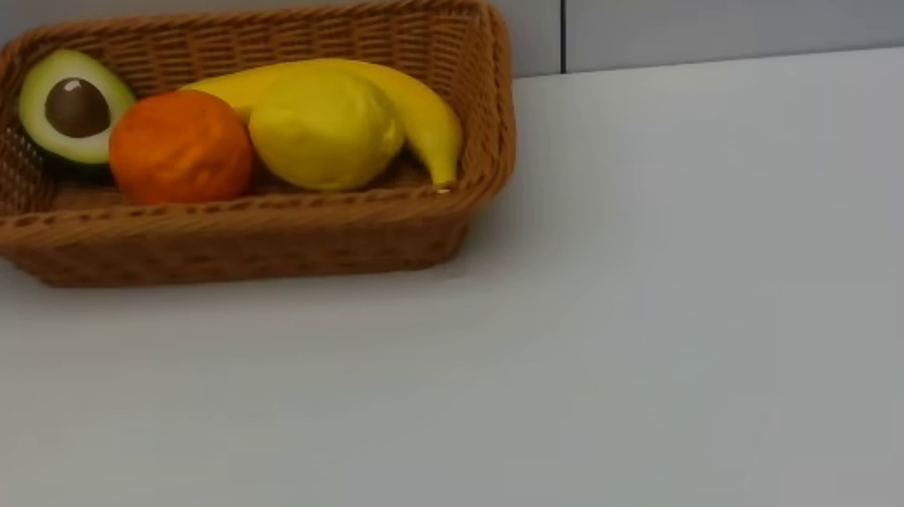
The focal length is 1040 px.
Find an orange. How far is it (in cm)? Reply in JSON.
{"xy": [180, 147], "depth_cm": 53.8}
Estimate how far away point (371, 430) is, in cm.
48.4
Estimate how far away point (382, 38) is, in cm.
62.3
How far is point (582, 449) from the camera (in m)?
0.47
